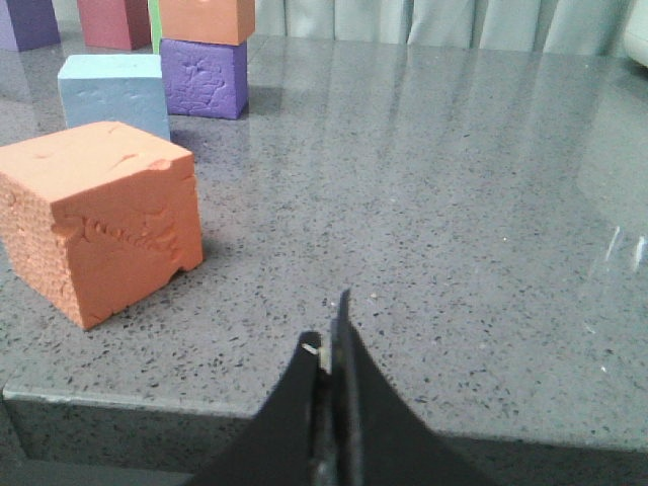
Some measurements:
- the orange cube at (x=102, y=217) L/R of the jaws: left
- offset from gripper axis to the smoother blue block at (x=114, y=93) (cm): left by 13.0, up by 4.2
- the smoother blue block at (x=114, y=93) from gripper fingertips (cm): 25.6
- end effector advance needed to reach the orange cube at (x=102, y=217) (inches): 3.3
